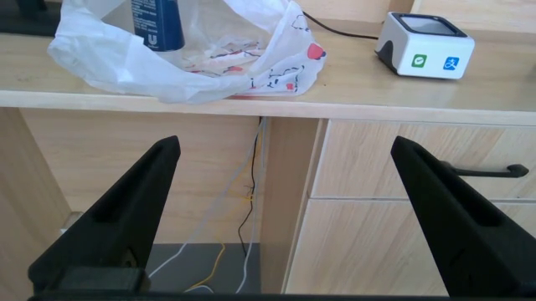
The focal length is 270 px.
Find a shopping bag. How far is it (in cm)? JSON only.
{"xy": [209, 58], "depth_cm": 38.9}
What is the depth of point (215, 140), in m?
0.884
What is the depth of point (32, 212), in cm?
87.8
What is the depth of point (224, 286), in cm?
108.3
